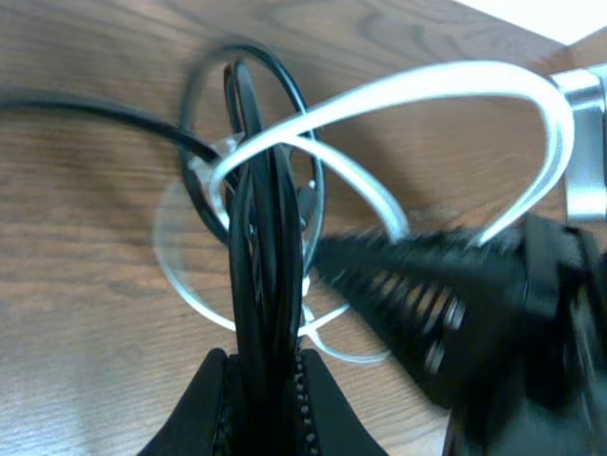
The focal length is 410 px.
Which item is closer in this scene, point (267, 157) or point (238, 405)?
point (238, 405)

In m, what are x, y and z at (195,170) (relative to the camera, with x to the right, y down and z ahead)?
(-0.082, -0.043, 0.304)

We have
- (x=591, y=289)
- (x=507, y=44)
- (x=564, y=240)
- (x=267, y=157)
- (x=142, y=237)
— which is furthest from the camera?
(x=507, y=44)

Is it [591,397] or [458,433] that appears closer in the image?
[591,397]

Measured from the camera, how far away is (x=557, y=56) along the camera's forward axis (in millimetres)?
780

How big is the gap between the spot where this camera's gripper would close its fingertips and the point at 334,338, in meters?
0.273

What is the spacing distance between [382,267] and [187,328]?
17.6cm

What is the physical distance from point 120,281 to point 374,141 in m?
0.293

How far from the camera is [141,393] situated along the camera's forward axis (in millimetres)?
257

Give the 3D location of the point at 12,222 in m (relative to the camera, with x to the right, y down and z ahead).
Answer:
(-0.175, -0.003, 0.231)

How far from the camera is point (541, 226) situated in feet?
0.553

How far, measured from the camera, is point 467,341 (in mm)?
141

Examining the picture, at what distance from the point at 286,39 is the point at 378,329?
0.319m

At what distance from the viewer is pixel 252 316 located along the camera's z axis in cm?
9.4

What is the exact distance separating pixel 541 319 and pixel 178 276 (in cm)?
22.6

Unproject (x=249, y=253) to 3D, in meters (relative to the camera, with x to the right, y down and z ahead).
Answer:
(-0.014, 0.006, 0.102)

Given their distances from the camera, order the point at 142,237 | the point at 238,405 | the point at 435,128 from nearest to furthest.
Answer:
the point at 238,405, the point at 142,237, the point at 435,128

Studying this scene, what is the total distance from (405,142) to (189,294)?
30.2 cm

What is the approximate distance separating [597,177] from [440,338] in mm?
68

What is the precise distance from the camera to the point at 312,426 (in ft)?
0.211

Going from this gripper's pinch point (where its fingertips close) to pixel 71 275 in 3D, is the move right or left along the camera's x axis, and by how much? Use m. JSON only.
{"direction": "left", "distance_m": 0.136}

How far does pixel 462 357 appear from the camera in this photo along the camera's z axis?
0.144m

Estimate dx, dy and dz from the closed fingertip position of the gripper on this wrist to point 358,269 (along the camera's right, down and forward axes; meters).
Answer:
(0.031, -0.018, 0.071)

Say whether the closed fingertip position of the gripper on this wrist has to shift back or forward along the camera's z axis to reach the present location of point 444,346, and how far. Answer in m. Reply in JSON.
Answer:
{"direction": "forward", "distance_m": 0.053}

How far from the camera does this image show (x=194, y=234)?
0.984ft

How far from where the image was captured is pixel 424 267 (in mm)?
146

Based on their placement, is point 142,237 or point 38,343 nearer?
point 38,343
